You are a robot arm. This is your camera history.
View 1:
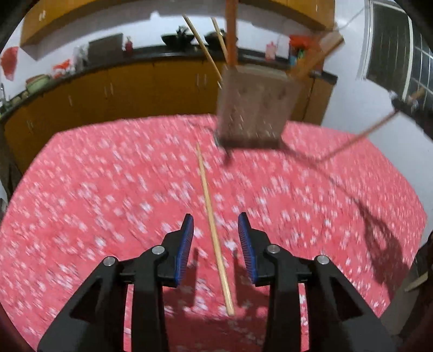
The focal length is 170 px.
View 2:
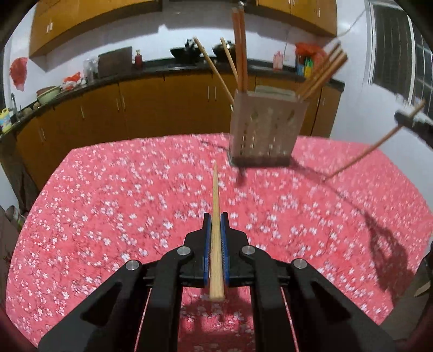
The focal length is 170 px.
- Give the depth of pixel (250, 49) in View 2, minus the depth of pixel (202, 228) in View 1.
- 130.4 centimeters
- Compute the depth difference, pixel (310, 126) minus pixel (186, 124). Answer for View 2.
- 24.8 centimeters
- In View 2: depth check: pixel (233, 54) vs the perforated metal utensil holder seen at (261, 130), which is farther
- Pixel (233, 54)
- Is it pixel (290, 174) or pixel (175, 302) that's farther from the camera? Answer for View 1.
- Pixel (290, 174)
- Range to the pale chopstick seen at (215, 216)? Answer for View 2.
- 11.6 centimeters
